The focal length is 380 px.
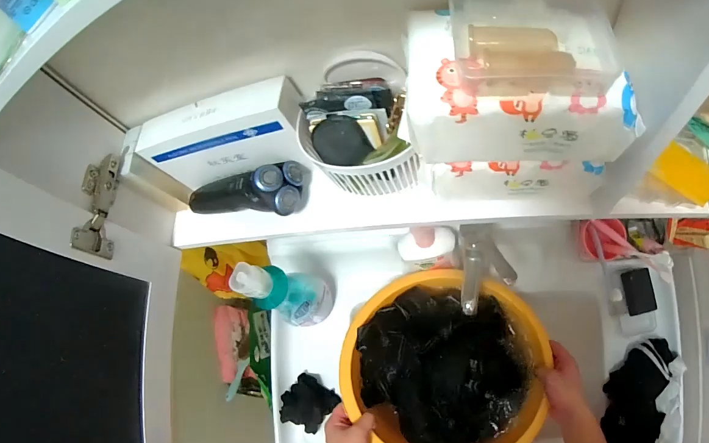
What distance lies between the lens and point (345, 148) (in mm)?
344

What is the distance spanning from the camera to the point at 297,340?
71.3 centimetres

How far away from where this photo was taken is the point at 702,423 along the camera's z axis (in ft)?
1.244

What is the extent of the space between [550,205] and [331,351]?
52.4 cm

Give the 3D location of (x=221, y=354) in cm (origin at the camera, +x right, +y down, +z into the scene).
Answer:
(-39.9, 36.8, 100.0)

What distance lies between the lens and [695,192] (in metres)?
0.263

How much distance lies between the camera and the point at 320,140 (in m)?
0.344

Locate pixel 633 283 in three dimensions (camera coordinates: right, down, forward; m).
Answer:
(0.497, 0.102, 0.536)

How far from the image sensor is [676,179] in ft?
0.906

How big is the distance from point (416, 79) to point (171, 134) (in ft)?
0.861

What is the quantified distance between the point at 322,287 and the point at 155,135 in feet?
1.390

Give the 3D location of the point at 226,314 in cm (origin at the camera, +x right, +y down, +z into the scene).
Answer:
(-38.9, 26.2, 105.3)

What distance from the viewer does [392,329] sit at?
592 millimetres

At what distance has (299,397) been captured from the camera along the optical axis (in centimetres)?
66.7

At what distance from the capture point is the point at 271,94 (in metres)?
0.322
